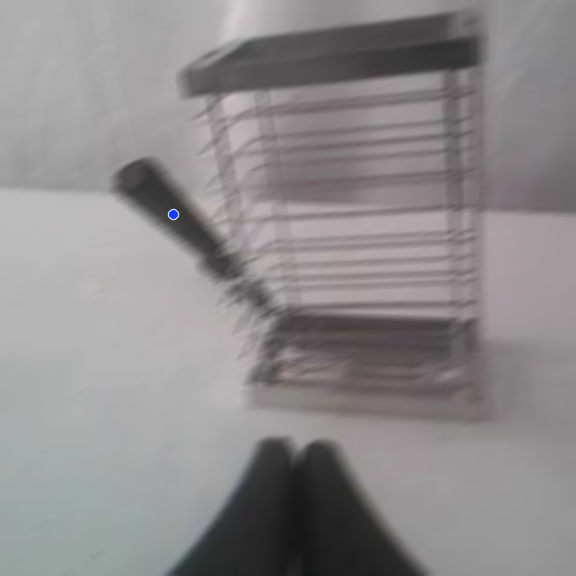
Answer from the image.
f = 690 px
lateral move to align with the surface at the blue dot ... Left: 6.2 centimeters
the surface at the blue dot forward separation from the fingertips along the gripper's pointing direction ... 27.0 centimeters
